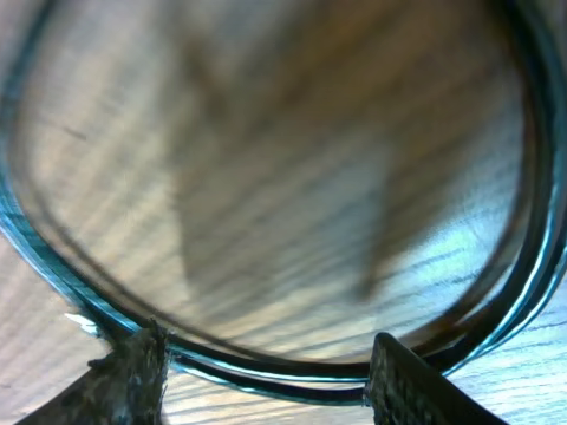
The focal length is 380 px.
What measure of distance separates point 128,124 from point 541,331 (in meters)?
0.111

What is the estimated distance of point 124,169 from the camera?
0.306 ft

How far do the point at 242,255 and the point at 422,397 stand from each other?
54 millimetres

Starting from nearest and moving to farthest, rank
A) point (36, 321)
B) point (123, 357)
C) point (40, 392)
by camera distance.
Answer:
point (123, 357), point (36, 321), point (40, 392)

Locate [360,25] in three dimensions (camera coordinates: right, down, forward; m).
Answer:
(0.013, -0.032, 0.065)

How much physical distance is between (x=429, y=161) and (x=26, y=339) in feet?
0.567

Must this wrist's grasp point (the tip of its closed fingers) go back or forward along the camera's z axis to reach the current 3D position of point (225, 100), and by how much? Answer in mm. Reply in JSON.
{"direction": "back", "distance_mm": 17}

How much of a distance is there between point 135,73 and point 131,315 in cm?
8.6

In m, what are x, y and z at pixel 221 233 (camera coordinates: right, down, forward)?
(-0.016, 0.005, 0.099)

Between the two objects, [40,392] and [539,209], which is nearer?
[539,209]

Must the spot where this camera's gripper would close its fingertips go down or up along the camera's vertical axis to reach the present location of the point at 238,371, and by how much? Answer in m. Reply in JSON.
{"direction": "down", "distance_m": 0.022}

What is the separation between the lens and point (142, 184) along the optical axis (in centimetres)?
9.5

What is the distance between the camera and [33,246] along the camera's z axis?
11.9cm

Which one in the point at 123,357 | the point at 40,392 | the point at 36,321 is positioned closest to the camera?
the point at 123,357

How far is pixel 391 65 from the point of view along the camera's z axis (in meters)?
0.067

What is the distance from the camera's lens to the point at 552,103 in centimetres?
6.6

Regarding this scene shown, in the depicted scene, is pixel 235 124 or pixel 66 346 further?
pixel 66 346

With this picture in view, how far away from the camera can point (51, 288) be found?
0.132m

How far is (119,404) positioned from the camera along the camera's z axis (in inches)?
2.56

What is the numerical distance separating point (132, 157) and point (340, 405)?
0.352ft

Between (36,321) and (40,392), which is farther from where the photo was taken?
(40,392)

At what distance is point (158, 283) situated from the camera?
0.384 ft

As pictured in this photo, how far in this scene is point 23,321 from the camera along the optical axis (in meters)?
0.150

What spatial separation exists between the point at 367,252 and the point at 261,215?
0.027m

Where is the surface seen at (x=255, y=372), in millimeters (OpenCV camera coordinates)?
(-10, 56, 134)

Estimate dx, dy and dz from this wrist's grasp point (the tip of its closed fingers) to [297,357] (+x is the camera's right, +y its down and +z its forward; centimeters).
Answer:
(0.7, 1.2, 2.9)

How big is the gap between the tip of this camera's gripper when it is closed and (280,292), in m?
0.018
